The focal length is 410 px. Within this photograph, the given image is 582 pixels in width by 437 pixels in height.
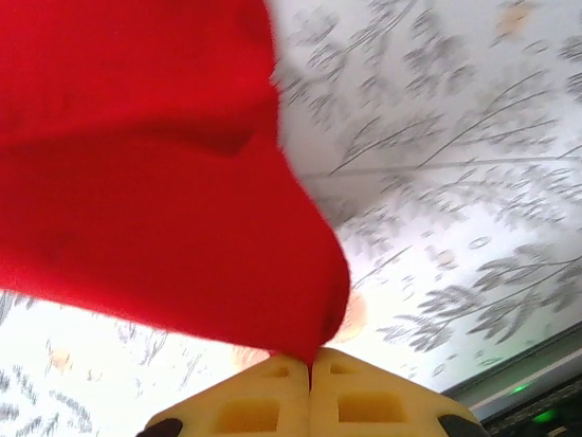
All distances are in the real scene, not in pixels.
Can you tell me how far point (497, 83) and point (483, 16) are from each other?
30 mm

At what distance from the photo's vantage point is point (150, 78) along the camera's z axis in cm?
19.2

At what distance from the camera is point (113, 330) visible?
0.208m

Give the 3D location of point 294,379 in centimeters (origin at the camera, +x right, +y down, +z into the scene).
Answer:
(0.1, 3.0, 7.7)

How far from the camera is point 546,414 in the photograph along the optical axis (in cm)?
18.2

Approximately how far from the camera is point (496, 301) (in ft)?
0.613

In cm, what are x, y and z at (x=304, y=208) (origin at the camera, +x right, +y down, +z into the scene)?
(0.6, -0.4, 19.0)

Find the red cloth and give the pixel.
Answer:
(120, 169)

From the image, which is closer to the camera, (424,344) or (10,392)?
(424,344)

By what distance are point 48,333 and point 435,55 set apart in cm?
23.1

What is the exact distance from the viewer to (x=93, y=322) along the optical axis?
20.9 centimetres

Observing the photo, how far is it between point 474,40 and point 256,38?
0.098 m

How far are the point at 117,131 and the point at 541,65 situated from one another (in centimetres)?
19.4

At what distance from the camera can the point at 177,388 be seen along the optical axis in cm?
20.7

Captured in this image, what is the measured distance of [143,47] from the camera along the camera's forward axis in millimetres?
191

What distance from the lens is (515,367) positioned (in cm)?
18.9

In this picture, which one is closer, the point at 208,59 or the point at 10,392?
the point at 208,59
